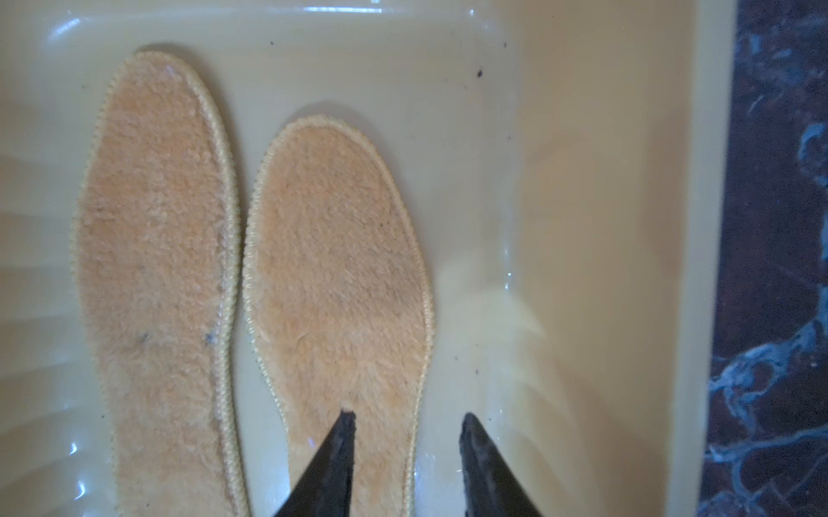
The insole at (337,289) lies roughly 0.060 meters from the fingertips.
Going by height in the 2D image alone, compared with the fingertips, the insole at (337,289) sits higher.
